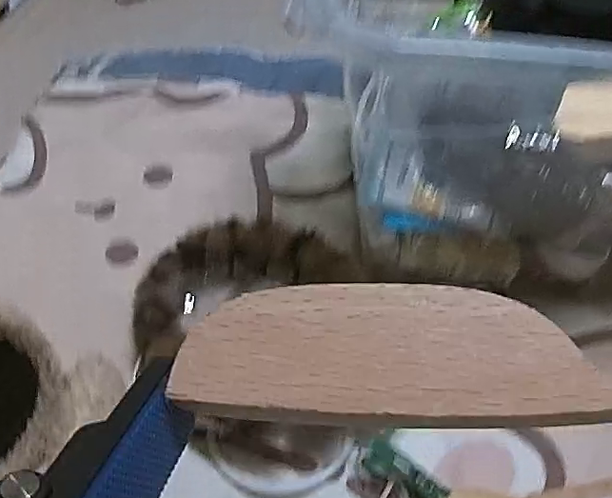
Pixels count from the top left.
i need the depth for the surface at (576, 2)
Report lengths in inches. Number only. 12.5
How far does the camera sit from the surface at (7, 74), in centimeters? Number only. 58.0
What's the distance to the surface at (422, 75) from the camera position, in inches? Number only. 9.0
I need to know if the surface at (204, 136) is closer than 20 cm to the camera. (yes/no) no
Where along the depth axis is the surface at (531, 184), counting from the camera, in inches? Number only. 11.9
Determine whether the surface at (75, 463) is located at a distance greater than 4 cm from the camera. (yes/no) yes
